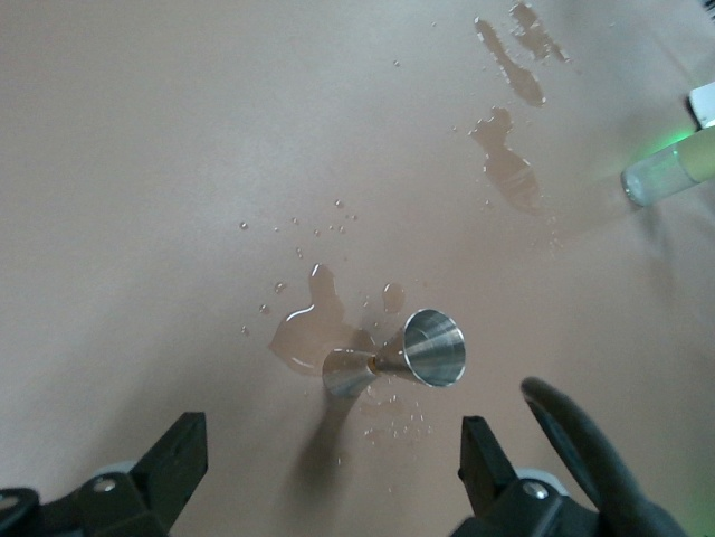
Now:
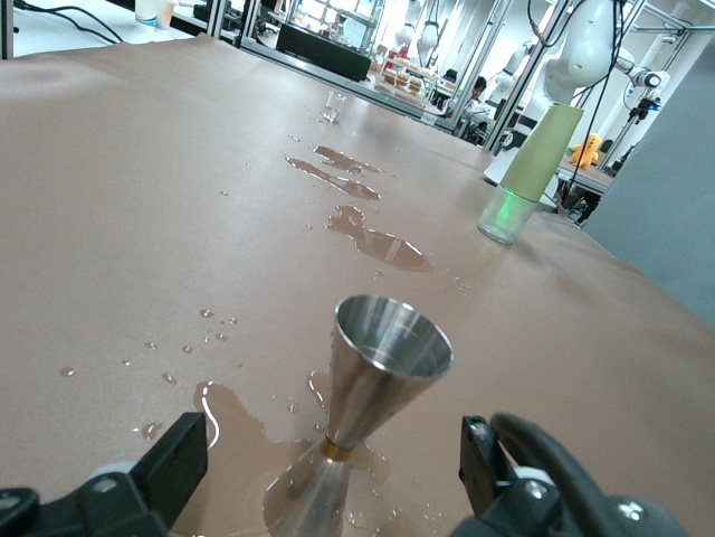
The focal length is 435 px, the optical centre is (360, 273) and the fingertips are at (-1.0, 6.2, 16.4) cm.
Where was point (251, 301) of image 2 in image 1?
[374, 202]
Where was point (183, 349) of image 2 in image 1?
[314, 231]
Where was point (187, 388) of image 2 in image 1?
[305, 263]
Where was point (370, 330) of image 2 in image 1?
[429, 326]
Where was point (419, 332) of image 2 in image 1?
[455, 349]
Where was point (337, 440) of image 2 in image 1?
[379, 364]
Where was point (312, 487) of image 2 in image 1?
[355, 372]
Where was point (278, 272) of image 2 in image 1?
[406, 178]
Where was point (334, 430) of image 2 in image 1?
[379, 358]
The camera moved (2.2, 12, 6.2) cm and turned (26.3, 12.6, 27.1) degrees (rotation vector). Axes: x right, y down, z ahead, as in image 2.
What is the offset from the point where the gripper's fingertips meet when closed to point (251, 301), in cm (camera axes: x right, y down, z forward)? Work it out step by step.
In image 1: (374, 202)
Lens distortion: small
Without the rotation = (374, 202) rotated by (-26.3, -12.6, -27.1) degrees = (291, 425)
Disparity in y = 425 − 301 = 124 px
Pixels from centre = 425 − 273 = 152 px
Depth = (focal length × move down − pixels from centre × move ahead) / disparity = (435 × 12 − 152 × 6.2) / 124 = (5220 − 942.4) / 124 = 4277.6 / 124 = 34.5 cm
Right of the camera = (x − centre x) × depth / focal length = (251 − 360) × 34.5 / 435 = -8.6 cm
Down from the camera = (y − centre y) × depth / focal length = (301 − 273) × 34.5 / 435 = 2.2 cm
From the fingertips = (right, down, depth) − fingertips = (-8.6, 2.2, 34.5) − (-1.0, 6.2, 16.4) = (-7.6, -4.0, 18.1) cm
If I closed now, would that point be between the fingertips? no
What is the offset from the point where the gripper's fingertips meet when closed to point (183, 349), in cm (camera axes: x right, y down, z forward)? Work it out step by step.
In image 1: (314, 231)
Lens distortion: small
Without the rotation = (314, 231) rotated by (-26.3, -12.6, -27.1) degrees = (243, 489)
Disparity in y = 489 − 349 = 140 px
Pixels from centre = 489 − 273 = 216 px
Depth = (focal length × move down − pixels from centre × move ahead) / disparity = (435 × 12 − 216 × 6.2) / 140 = (5220 − 1339.2) / 140 = 3880.8 / 140 = 27.7 cm
Right of the camera = (x − centre x) × depth / focal length = (183 − 360) × 27.7 / 435 = -11.3 cm
Down from the camera = (y − centre y) × depth / focal length = (349 − 273) × 27.7 / 435 = 4.8 cm
From the fingertips = (right, down, depth) − fingertips = (-11.3, 4.8, 27.7) − (-1.0, 6.2, 16.4) = (-10.3, -1.4, 11.3) cm
If I closed now, would that point be between the fingertips? no
